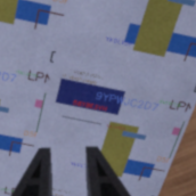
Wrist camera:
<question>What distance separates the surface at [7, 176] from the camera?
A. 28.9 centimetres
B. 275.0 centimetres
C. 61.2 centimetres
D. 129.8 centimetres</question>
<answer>A. 28.9 centimetres</answer>
